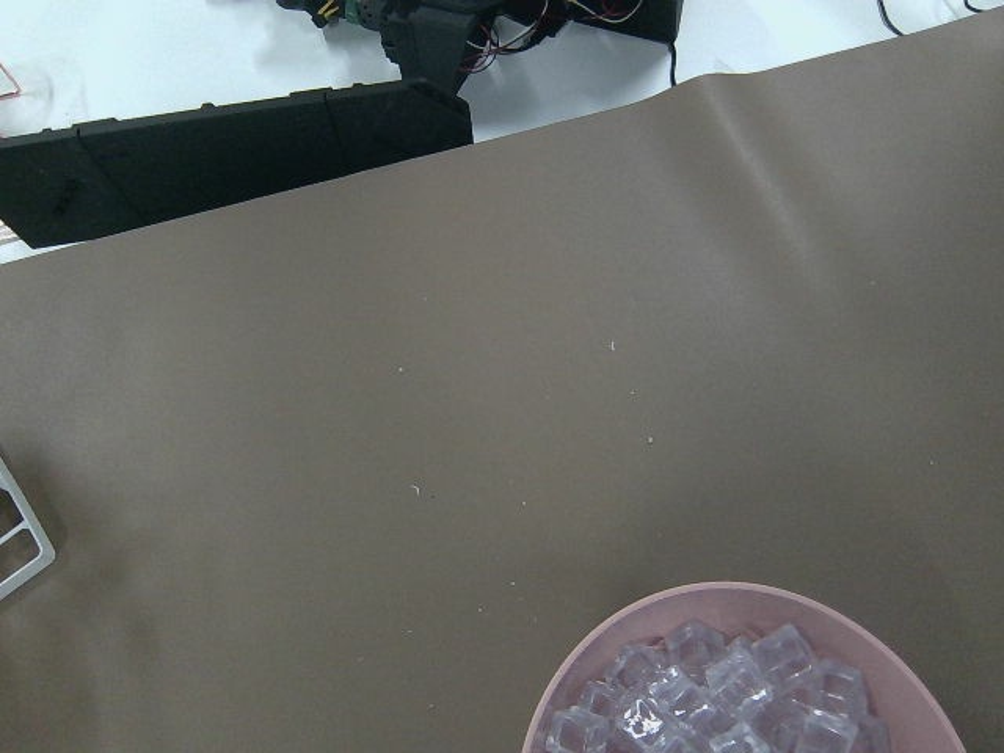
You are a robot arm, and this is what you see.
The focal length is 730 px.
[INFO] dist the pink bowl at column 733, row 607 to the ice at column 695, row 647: 0.031 meters
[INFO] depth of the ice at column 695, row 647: 0.376 meters
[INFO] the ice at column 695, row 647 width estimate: 0.024 meters
